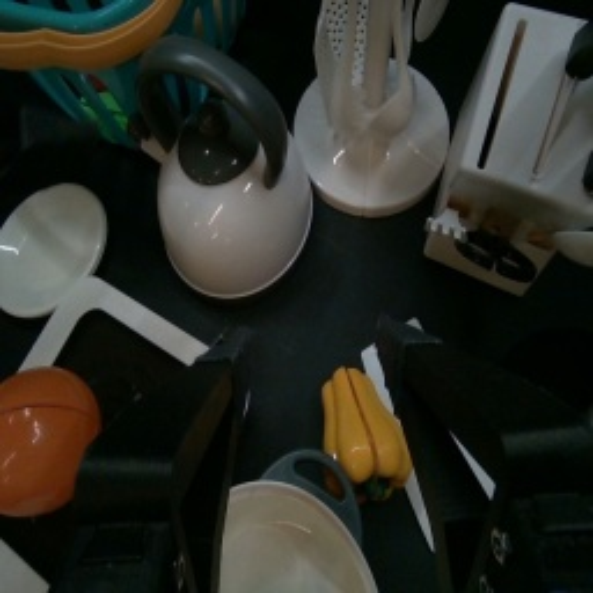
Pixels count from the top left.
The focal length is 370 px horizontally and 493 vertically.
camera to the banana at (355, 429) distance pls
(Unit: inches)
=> The camera is 7.8 in from the banana at (355, 429).
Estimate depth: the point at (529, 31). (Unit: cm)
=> Maybe 16.9 cm.
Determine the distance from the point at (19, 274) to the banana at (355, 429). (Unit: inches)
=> I'd say 10.9 in.
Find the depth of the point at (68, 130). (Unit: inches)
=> The point at (68, 130) sits about 13.9 in away.
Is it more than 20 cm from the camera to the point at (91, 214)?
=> Yes.
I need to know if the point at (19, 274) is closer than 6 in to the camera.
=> No.
